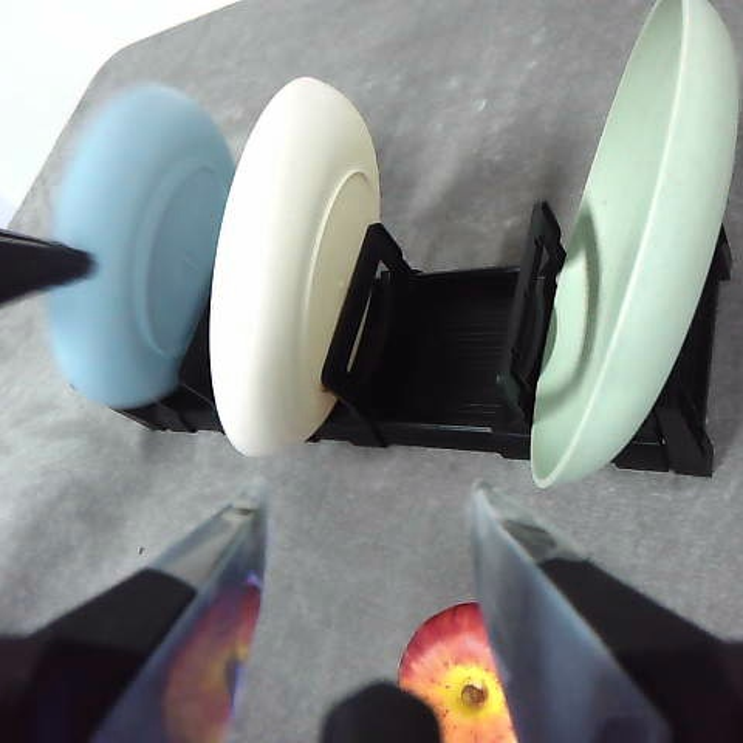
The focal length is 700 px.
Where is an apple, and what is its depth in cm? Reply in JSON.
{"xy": [446, 669], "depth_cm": 27.4}
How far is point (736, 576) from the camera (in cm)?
29.3
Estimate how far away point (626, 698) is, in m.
0.073
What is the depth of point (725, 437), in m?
0.321
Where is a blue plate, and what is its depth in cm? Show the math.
Position in the image: (147, 178)
Edge pixels: (101, 402), (164, 87)
Span in pixels = sqrt((164 - 101)^2 + (402 - 87)^2) = 321 px
Actual span ≈ 17.8 cm
Distance from the camera = focal length * actual span / span in pixels = 700 * 17.8 / 321 = 38.8 cm
